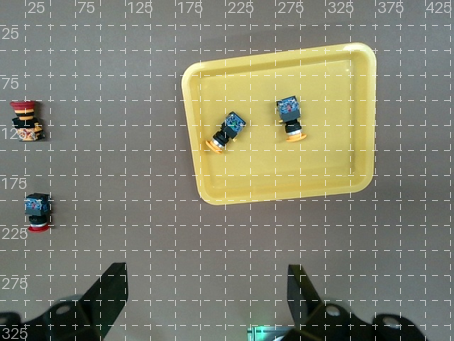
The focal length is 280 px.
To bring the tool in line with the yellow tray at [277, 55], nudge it right.
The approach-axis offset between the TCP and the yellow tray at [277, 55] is 12.6 inches.
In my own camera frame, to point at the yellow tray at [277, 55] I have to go up.
